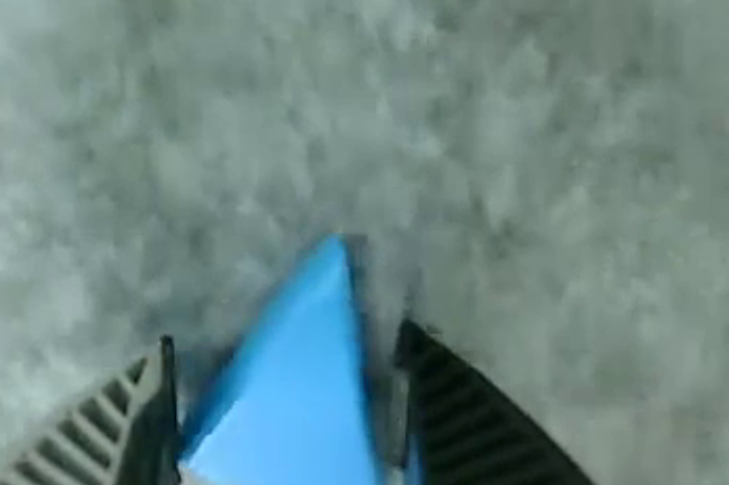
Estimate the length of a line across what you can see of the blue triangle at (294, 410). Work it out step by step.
True span ≈ 2.2 cm
Endpoints: (190, 425), (364, 401)
Apparent span = √((364 - 190)² + (425 - 401)²) = 176 px
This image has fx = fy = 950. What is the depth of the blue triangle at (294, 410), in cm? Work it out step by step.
Depth = focal length × true span / apparent span = 950 × 2.2 / 176 = 11.9 cm
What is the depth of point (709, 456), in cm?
13.2
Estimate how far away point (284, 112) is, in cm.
10.9
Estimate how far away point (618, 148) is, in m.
0.112
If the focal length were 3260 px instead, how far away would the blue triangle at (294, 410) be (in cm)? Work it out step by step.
Depth = focal length × true span / apparent span = 3260 × 2.2 / 176 = 40.8 cm
